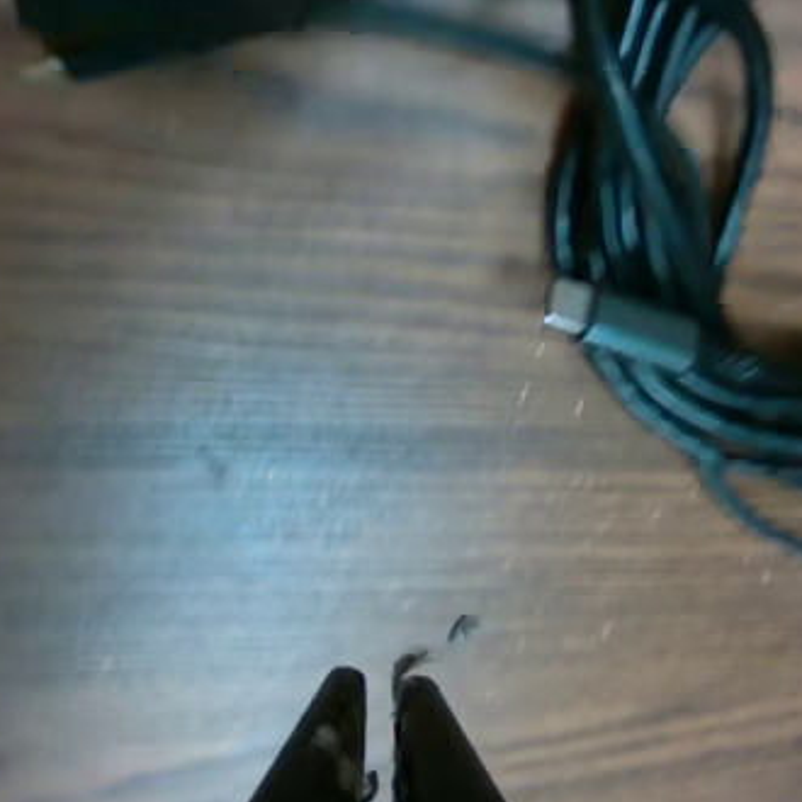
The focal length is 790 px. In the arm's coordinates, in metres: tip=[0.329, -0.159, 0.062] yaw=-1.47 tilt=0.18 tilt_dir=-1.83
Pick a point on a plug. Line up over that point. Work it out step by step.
Plug: pixel (110, 32)
Where the gripper would land: (327, 426)
Offset right in the picture ≈ -0.030 m
Offset up in the picture ≈ 0.070 m
Picture right, in the arm's axes = (cos(yaw), sin(yaw)) = (cos(-1.47), sin(-1.47)) = (0.101, -0.995)
Picture up, in the arm's axes = (-sin(yaw), cos(yaw)) = (0.995, 0.101)
Move = offset right * picture right + offset up * picture up = -0.030 * (0.101, -0.995) + 0.070 * (0.995, 0.101) = (0.067, 0.037) m
New position = tip + move = (0.329, -0.159) + (0.067, 0.037) = (0.396, -0.122) m
Length of the move = sqrt(0.067^2 + 0.037^2) = 0.077 m
Already lined up (within 0.02 m)? 0.077 >= 0.02, so no
